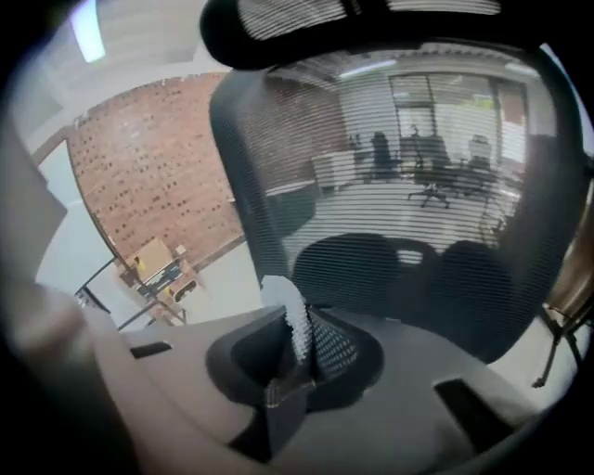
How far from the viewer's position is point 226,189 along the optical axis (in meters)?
1.658

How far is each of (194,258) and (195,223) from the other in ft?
1.532

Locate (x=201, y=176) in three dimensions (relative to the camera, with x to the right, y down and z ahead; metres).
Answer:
(-1.133, -0.720, 1.417)

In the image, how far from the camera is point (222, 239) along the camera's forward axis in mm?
1795

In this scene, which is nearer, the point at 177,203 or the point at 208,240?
the point at 177,203

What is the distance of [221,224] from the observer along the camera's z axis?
1.736m

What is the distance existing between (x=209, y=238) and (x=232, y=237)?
0.319 m

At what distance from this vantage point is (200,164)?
4.482 ft

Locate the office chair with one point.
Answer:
(417, 186)

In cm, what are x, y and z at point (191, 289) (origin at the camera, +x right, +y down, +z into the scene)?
(-112.8, 56.7, 125.2)

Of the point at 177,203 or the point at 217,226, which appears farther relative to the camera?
the point at 217,226

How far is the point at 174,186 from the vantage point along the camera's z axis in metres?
1.241

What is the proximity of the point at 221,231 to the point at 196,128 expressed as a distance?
1.330 m

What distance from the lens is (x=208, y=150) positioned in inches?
53.79

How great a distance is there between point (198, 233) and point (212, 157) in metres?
0.957

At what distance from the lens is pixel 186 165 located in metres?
1.260

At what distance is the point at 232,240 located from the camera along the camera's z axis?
6.170 feet
